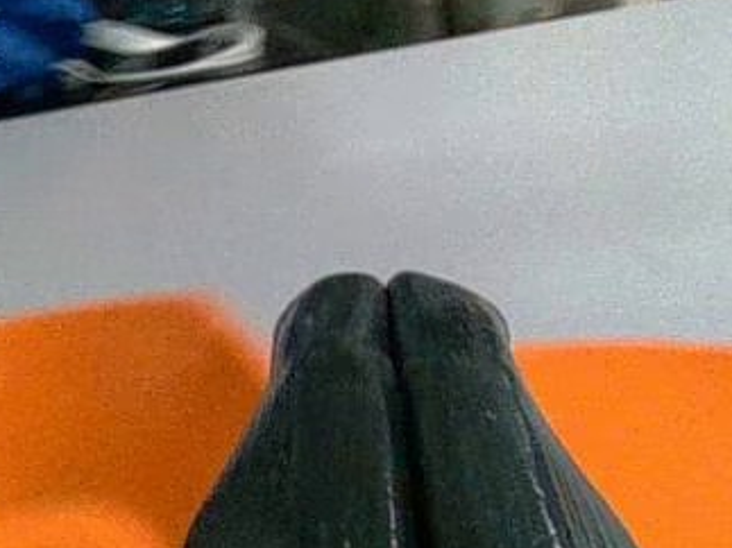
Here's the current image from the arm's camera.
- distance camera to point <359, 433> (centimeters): 6.8
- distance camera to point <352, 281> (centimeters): 9.6
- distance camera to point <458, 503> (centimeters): 6.3
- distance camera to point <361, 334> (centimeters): 8.3
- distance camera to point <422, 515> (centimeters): 6.4
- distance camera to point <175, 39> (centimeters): 85.5
